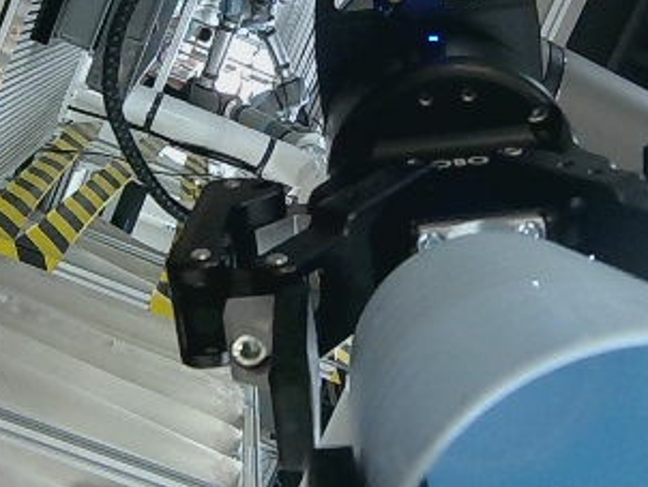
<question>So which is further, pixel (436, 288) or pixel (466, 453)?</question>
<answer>Pixel (466, 453)</answer>
